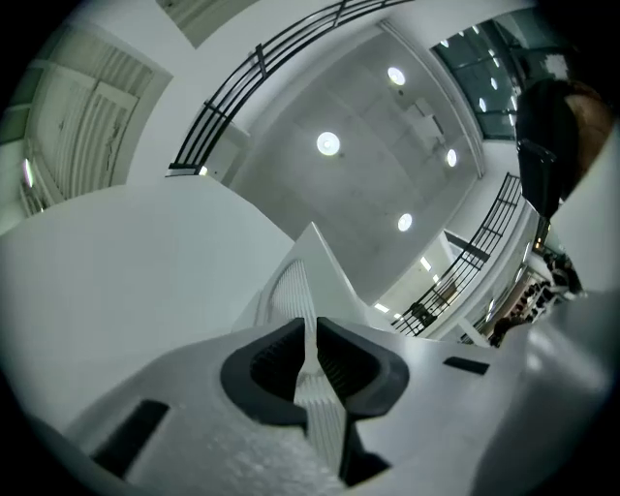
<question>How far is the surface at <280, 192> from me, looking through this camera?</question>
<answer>Approx. 4.24 meters</answer>
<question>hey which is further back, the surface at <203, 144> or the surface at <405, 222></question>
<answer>The surface at <405, 222></answer>
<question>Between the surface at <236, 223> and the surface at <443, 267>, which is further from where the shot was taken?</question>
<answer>The surface at <443, 267></answer>
